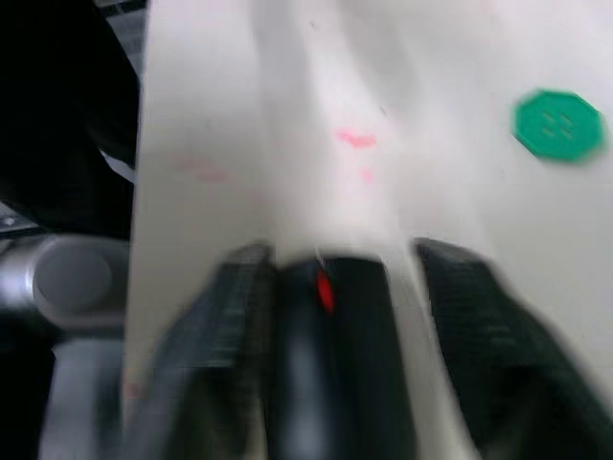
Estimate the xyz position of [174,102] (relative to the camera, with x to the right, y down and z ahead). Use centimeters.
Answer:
(-8.3, -7.8, 23.5)

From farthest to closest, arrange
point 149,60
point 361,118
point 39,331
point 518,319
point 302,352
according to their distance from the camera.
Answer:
point 39,331
point 149,60
point 361,118
point 302,352
point 518,319

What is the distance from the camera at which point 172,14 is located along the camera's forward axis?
271 millimetres

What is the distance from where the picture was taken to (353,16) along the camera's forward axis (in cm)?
25.1

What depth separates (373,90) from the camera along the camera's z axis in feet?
0.735

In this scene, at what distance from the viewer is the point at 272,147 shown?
0.214 m

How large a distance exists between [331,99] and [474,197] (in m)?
0.100

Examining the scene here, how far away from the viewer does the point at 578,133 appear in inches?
7.59

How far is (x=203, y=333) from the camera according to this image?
60mm

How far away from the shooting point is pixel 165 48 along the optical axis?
25.7 centimetres

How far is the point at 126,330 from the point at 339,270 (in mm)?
112

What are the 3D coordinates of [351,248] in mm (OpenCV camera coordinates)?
(22, 11, 184)

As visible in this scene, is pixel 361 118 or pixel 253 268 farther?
pixel 361 118

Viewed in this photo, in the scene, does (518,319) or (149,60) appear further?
(149,60)

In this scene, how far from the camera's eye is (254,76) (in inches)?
9.34

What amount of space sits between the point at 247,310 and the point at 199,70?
220 mm

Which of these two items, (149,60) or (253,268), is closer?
(253,268)

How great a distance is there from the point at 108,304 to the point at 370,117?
283 mm

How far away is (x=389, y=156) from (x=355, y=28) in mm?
103

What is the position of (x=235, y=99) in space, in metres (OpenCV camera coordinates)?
(-0.044, -0.078, 0.231)

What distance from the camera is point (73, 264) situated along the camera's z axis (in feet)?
1.069

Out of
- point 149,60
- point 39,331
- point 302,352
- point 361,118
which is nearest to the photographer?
point 302,352

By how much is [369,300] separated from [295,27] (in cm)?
19.9
